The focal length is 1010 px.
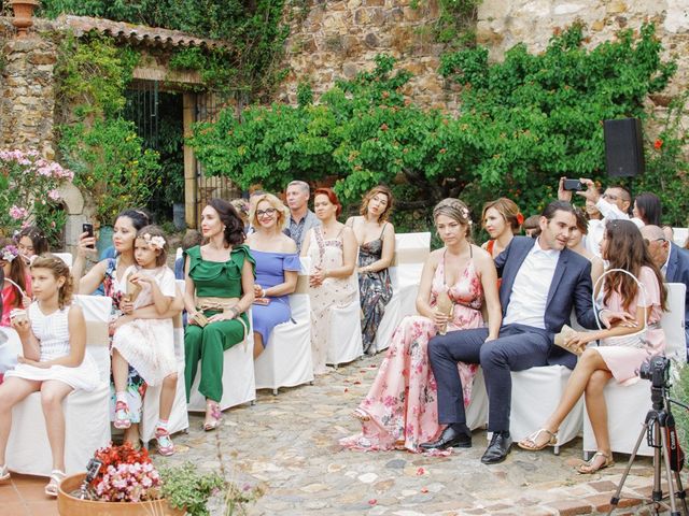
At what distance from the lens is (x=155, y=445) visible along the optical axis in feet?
20.3

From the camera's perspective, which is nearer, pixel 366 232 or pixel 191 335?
pixel 191 335

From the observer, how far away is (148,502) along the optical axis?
3.82 metres

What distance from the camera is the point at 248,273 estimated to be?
6.98m

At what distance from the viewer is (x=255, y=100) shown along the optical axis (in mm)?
15508

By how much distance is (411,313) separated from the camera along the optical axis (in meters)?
9.61

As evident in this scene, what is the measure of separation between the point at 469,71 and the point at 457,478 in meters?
8.74

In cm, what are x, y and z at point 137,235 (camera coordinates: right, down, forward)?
(-128, -14, 623)

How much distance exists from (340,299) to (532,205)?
4.82 meters

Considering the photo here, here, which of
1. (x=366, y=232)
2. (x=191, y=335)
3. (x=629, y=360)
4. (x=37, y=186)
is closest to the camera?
(x=629, y=360)

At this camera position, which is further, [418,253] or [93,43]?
[93,43]

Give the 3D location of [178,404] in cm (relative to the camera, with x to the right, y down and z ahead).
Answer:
(-104, 92, 632)

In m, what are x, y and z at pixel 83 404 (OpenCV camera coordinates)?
(-1.43, 0.80, 5.52)

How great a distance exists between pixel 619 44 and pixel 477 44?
210 centimetres

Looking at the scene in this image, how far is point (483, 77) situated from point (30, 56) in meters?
5.74

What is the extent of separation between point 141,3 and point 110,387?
1028cm

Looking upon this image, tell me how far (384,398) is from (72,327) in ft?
6.26

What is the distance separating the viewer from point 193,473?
3.92 metres

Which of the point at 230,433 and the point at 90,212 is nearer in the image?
the point at 230,433

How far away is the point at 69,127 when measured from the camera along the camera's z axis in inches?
504

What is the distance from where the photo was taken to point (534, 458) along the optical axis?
5754 mm

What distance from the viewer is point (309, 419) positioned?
265 inches

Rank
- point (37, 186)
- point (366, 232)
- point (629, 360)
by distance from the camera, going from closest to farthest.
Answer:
1. point (629, 360)
2. point (366, 232)
3. point (37, 186)
